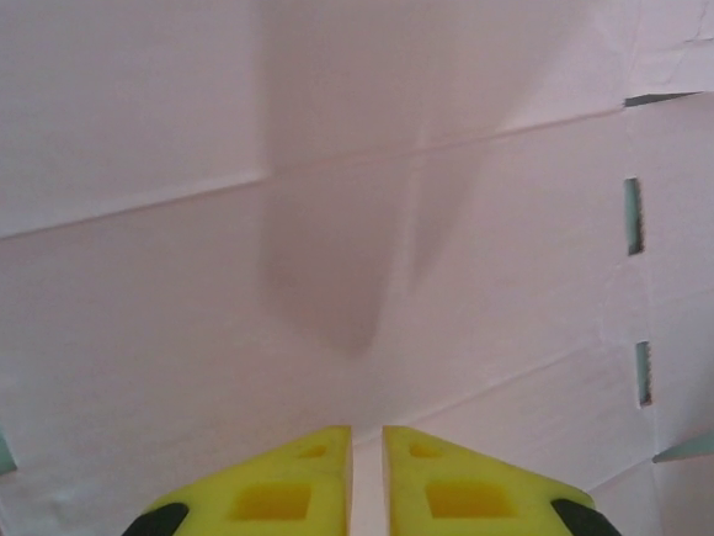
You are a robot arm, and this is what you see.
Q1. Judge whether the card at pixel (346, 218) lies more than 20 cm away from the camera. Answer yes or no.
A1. No

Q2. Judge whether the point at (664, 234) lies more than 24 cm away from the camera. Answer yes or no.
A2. No

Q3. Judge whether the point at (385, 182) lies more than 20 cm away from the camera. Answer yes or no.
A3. No

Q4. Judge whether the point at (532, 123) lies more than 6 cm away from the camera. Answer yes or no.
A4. Yes

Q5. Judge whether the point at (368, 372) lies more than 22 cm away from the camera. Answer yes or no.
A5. No

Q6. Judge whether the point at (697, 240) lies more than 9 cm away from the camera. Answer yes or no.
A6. Yes

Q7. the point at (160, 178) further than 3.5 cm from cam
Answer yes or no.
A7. Yes

